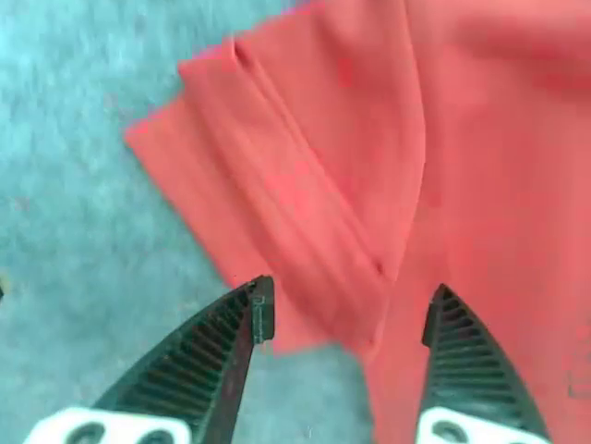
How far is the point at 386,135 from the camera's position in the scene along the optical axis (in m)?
0.150

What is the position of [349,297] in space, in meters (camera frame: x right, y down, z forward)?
(0.018, 0.030, 0.166)

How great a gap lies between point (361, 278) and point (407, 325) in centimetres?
3.7

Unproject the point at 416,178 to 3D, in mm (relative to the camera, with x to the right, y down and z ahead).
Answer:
(42, -17, 155)

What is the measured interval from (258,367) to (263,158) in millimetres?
99

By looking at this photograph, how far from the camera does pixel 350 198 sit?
160mm

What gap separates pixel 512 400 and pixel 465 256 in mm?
93

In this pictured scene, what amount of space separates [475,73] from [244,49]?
0.079 metres

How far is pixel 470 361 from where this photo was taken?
95 millimetres

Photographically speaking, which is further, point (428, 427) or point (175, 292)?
point (175, 292)

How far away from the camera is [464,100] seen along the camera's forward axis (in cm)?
14.6

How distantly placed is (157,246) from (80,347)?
0.064 meters

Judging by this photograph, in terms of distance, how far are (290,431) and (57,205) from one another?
150 millimetres

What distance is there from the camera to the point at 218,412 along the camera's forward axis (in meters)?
0.086

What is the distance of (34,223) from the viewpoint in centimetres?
16.2

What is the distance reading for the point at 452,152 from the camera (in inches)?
6.05

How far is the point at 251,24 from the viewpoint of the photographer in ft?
0.450

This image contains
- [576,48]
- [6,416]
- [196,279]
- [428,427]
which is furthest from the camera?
[6,416]

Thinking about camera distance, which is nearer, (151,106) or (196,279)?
(151,106)

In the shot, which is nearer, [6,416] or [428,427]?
[428,427]

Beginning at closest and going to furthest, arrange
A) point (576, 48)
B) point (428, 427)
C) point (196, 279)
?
point (428, 427) < point (576, 48) < point (196, 279)

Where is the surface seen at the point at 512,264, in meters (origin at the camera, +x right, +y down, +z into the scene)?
(0.085, 0.017, 0.171)

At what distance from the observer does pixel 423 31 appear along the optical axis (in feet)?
0.442
